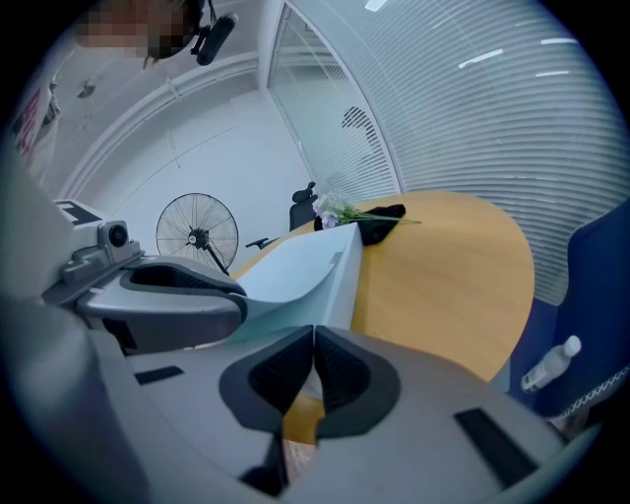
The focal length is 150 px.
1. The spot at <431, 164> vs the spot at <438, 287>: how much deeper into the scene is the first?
Roughly 33.2 cm farther from the camera.
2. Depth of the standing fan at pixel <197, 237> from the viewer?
I'd say 109.6 cm.
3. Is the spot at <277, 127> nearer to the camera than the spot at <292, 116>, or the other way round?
It's the spot at <292, 116>.
